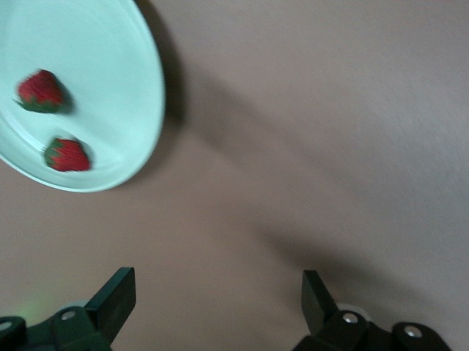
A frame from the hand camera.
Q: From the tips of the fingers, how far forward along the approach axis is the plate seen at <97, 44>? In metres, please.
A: Roughly 0.077 m.
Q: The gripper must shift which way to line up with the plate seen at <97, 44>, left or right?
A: It's left for the plate seen at <97, 44>.
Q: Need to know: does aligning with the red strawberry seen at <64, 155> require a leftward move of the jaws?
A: yes
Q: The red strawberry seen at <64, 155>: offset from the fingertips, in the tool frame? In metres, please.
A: You'd move 0.143 m left, 0.075 m up and 0.092 m forward.
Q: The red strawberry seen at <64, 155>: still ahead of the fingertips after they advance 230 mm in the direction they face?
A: no
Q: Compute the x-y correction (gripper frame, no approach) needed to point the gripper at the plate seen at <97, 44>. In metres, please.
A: In gripper coordinates, pointing the fingers straight at the plate seen at <97, 44> calls for a shift of 0.103 m left and 0.165 m up.
